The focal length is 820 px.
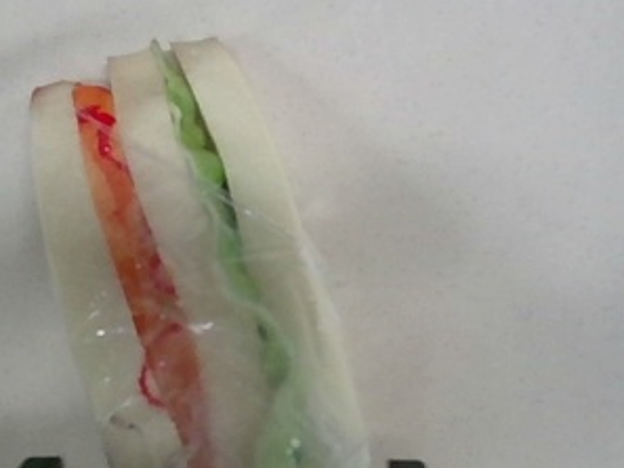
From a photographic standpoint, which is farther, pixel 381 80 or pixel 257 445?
pixel 381 80

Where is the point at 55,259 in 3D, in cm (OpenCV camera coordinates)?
(-5.0, 0.5, 15.6)

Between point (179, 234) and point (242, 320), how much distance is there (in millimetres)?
20

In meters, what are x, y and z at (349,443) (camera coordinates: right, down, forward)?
(0.007, 0.038, 0.147)

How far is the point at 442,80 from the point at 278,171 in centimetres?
5.7

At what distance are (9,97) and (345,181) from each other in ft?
0.28

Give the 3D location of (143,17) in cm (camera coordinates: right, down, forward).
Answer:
(-4.0, -5.1, 19.1)

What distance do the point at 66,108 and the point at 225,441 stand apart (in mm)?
75

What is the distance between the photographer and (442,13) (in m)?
0.19

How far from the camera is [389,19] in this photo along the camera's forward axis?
0.635 feet

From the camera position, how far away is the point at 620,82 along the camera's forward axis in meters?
0.20

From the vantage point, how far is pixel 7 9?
19.0 centimetres

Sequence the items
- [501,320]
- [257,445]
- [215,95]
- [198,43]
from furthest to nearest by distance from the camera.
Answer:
[501,320]
[198,43]
[215,95]
[257,445]

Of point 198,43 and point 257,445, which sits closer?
point 257,445

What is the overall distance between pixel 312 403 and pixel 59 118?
0.08 metres

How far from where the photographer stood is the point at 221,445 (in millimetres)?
142

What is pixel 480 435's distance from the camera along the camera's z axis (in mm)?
217

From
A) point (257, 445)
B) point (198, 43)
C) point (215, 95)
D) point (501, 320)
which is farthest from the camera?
point (501, 320)

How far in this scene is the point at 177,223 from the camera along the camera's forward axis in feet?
0.50

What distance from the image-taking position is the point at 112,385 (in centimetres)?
14.6

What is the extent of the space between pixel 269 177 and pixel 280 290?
0.02 meters

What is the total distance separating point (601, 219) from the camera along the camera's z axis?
205 millimetres

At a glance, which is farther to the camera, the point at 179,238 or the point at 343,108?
the point at 343,108
